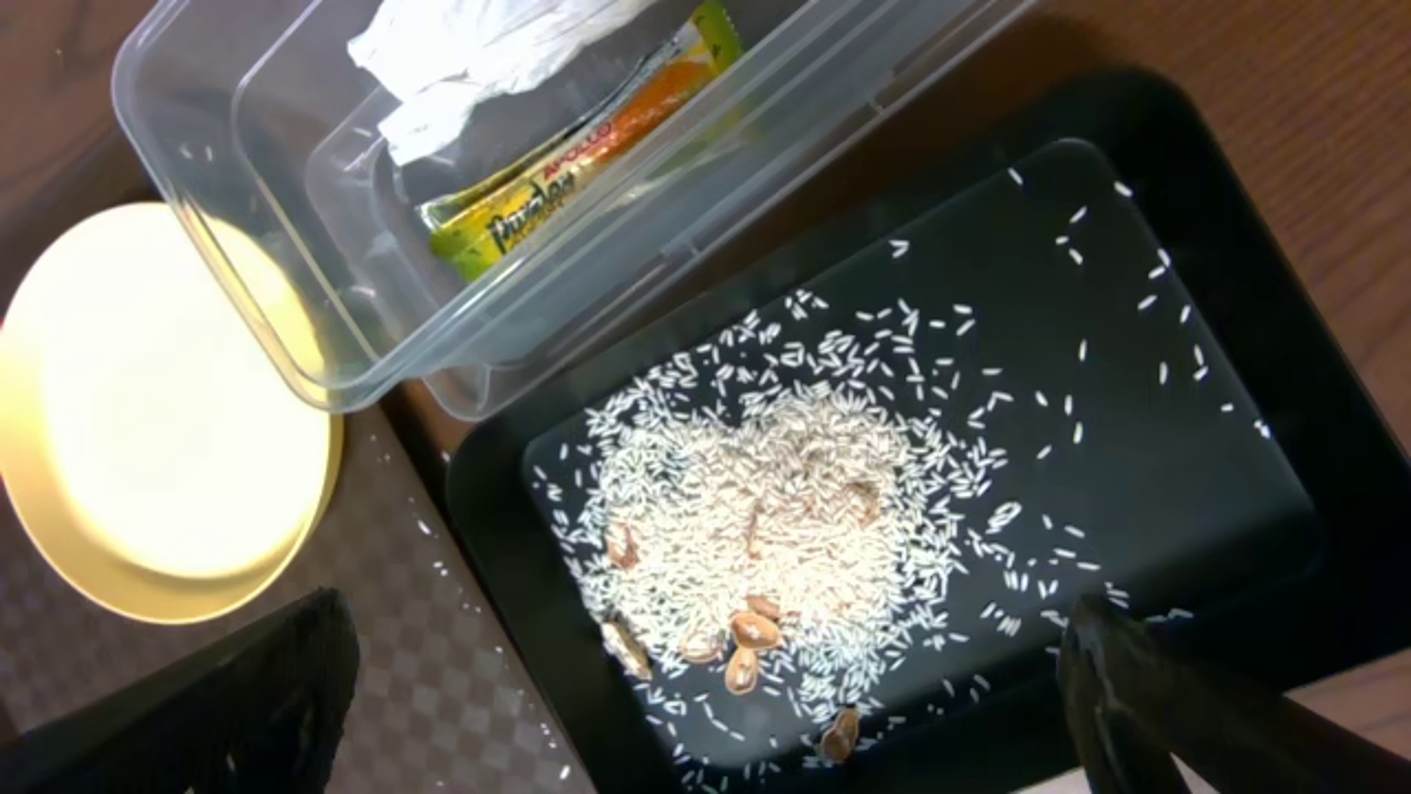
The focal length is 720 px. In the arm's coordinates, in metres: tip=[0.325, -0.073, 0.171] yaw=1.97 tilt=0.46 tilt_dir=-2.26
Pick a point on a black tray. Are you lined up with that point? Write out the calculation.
Black tray: pixel (1266, 543)
Spot straight below the gripper: (807, 477)
Gap right in the image ≈ 0.151 m
Gap up in the image ≈ -0.017 m
Image right, in the arm's axes = (cos(yaw), sin(yaw)) = (cos(1.97), sin(1.97)) = (-0.389, 0.921)
Image up, in the arm's axes = (-sin(yaw), cos(yaw)) = (-0.921, -0.389)
Move = gap right × image right + gap up × image up = 0.151 × (-0.389, 0.921) + (-0.017) × (-0.921, -0.389) = (-0.043, 0.146) m
Goal = tip + move = (0.325, -0.073) + (-0.043, 0.146) = (0.282, 0.073) m
Length of the move = √((-0.043)² + 0.146²) = 0.152 m
Lined up (within 0.02 m)? 0.152 ≥ 0.02, so no
